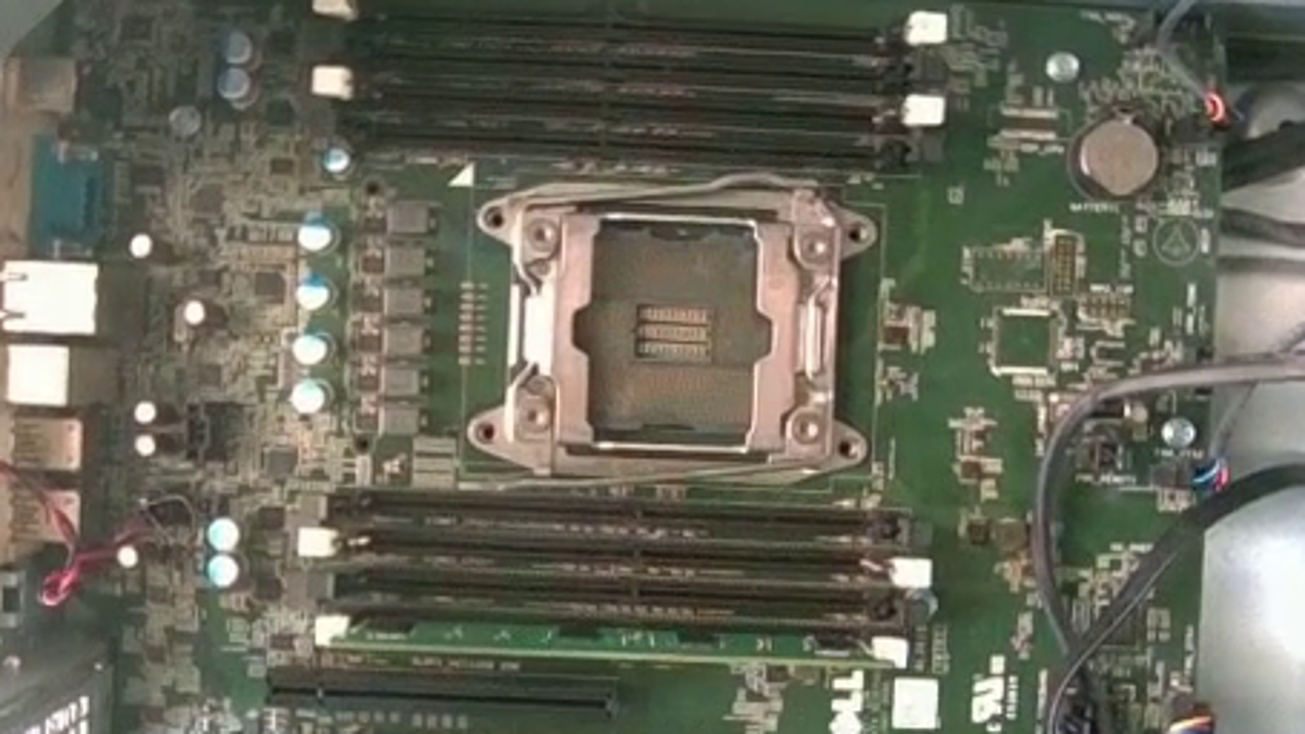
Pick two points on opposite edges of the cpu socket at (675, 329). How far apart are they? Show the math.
Real span ≈ 8.4 cm
Edge pixels: (511, 329), (836, 329)
Span in the image = 836 - 511 = 325 px
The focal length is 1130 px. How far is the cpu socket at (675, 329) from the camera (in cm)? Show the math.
Depth = focal length × real span / span in the image = 1130 × 8.4 / 325 = 29.2 cm
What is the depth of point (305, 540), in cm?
27.8
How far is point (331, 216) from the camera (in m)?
0.30
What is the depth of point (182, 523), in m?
0.30
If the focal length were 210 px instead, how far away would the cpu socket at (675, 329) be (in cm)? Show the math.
Depth = focal length × real span / span in the image = 210 × 8.4 / 325 = 5.4 cm
